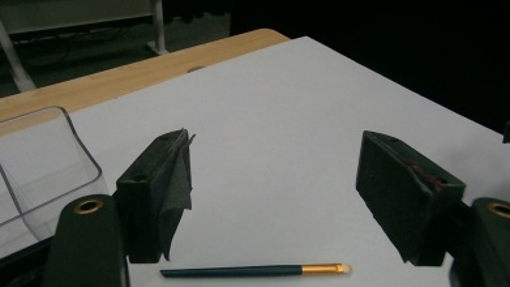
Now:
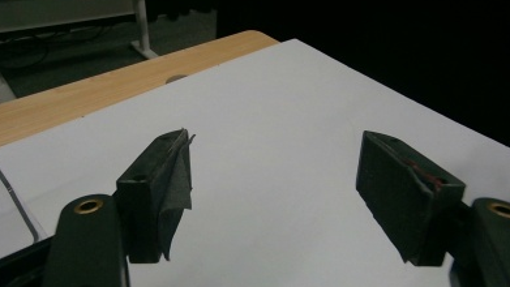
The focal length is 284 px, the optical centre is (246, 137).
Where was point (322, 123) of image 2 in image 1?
[328, 110]
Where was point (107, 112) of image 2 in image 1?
[135, 96]
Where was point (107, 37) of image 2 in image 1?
[125, 37]
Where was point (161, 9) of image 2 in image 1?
[177, 11]
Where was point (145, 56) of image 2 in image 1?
[160, 56]
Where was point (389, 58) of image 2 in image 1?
[396, 56]
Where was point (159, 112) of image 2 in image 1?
[181, 97]
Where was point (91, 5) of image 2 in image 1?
[111, 7]
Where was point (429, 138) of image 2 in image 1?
[429, 127]
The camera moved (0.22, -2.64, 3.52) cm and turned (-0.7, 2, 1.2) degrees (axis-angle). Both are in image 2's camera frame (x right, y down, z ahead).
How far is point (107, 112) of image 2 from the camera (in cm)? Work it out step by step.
Same point in image 1: (135, 96)
Lens distortion: small
Corrected for the turn = (135, 96) rotated by (0.7, -2, -1.2) degrees = (122, 94)
Disparity in y = 94 - 112 = -18 px
Pixels from centre = 94 - 137 = -43 px
Depth = (focal length × move down - pixels from centre × move ahead) / disparity = (284 × (-2.64) - (-43) × 3.52) / (-18) = (-749.76 - (-151.36)) / (-18) = -598.4 / (-18) = 33.2 cm
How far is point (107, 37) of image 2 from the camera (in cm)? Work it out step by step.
Same point in image 1: (125, 37)
Lens distortion: small
Corrected for the turn = (125, 37) rotated by (0.7, -2, -1.2) degrees = (110, 34)
Disparity in x = 110 - 107 = 3 px, too small to triangulate
Estimated depth ≈ 184.6 cm
